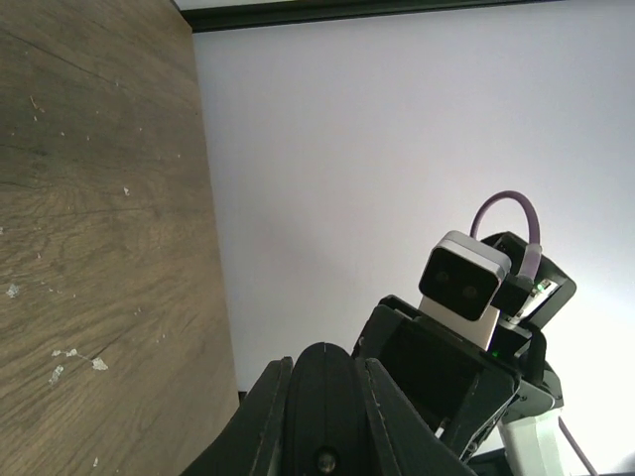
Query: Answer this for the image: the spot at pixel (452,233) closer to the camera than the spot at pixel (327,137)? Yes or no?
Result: Yes
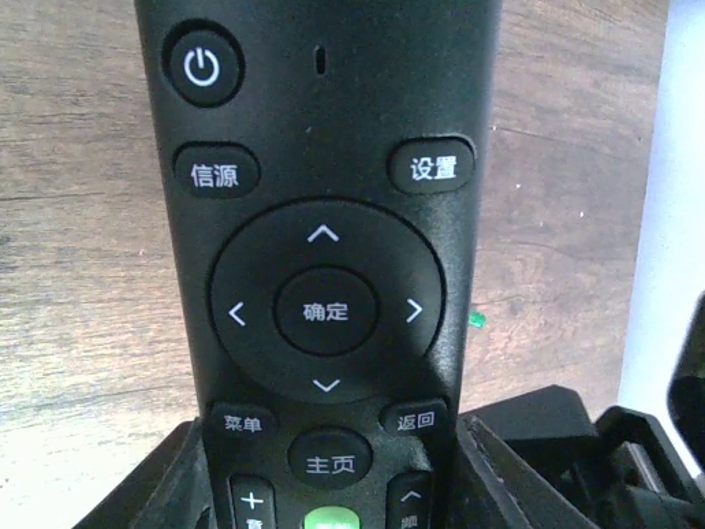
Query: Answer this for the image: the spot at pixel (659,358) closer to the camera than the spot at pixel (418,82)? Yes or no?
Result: No
